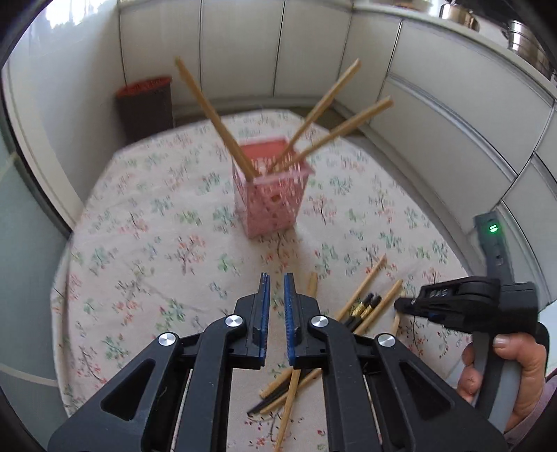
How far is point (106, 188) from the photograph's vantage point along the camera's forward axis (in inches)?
12.00

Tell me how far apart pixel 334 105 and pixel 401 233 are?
121.3cm

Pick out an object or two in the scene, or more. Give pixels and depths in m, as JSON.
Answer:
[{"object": "pink perforated basket", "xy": [271, 194], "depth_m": 0.220}]

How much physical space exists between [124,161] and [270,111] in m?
0.360

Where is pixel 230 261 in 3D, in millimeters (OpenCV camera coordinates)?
(-58, 41, 254)

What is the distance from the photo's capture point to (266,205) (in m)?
0.233

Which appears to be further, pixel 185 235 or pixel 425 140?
pixel 425 140

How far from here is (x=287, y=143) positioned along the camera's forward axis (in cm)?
24.9

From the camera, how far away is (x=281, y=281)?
0.245 meters

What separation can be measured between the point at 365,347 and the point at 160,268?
24.7cm

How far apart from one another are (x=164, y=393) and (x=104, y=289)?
0.845 feet

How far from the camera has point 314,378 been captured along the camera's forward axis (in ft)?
0.591

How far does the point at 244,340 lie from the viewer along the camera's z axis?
6.6 cm

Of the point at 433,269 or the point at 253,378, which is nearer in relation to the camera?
the point at 253,378

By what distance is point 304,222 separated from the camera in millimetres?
302

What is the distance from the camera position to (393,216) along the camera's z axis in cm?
33.1

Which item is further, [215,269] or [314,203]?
[314,203]

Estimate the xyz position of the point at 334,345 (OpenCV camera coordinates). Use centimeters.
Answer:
(1.8, 3.8, 6.0)
